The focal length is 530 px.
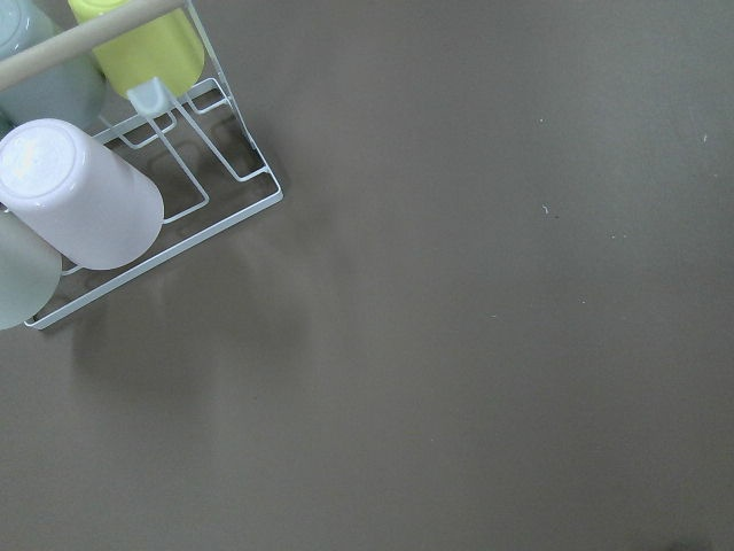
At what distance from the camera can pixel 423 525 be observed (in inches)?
15.22

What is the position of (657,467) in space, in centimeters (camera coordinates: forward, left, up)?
(39.8, -21.7, -14.1)

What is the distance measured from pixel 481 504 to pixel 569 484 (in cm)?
6.8

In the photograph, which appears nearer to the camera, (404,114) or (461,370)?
(461,370)

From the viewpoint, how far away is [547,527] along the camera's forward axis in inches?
15.21

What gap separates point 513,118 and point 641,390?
9.98 inches

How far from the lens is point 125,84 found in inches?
14.87

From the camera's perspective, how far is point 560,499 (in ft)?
1.28

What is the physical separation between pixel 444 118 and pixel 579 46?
15.2 centimetres

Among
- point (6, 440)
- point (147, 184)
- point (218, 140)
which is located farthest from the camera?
point (218, 140)

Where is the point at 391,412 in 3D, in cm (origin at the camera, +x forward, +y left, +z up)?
(40.9, -1.8, -10.3)

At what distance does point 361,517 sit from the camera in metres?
0.39

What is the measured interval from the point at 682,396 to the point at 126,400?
1.410ft

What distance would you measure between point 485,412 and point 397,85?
29.7 cm

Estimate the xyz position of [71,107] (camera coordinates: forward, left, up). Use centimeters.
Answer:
(37.2, 20.7, 12.0)

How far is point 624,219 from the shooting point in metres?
0.45

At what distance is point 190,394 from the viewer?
1.353 ft

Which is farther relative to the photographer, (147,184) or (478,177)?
(478,177)

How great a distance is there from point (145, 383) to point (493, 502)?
27.9 cm

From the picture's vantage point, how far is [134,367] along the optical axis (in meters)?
0.42

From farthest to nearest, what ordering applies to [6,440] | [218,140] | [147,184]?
[218,140]
[6,440]
[147,184]

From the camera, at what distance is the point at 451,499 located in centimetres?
39.1
